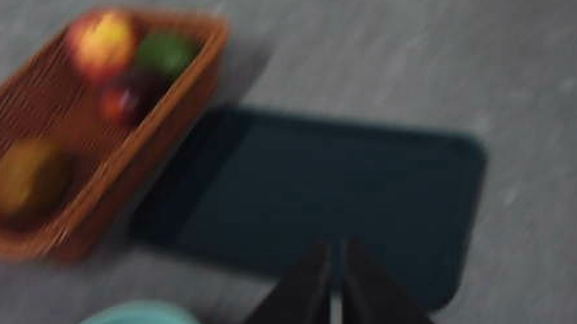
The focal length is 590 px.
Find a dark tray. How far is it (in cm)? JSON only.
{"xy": [260, 184], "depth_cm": 49.6}
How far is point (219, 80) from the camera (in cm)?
61.0
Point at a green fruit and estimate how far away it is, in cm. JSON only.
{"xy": [167, 53], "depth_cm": 55.3}
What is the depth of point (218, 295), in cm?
43.1
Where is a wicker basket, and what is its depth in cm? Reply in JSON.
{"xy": [43, 101], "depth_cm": 59.2}
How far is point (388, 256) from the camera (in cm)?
42.3
